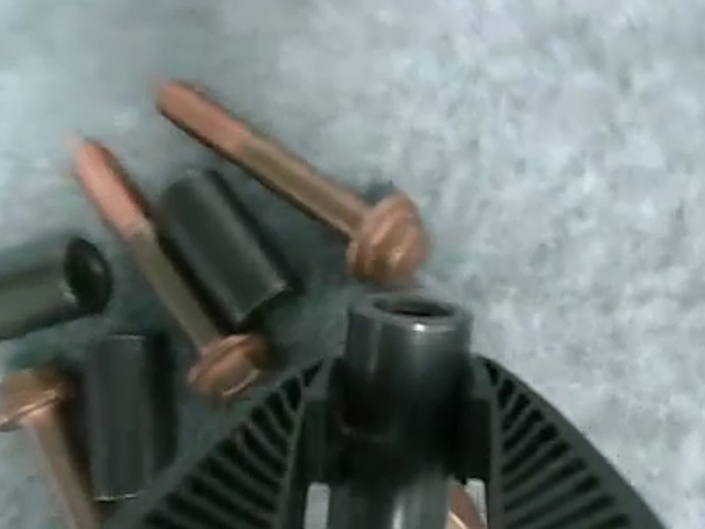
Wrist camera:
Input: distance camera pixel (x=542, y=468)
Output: 10.0 cm.
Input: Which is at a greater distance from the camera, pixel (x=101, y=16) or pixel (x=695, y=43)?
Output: Pixel (x=101, y=16).
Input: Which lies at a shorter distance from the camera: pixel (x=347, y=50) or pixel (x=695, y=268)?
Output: Pixel (x=695, y=268).
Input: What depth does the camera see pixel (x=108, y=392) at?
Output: 17.7 cm.
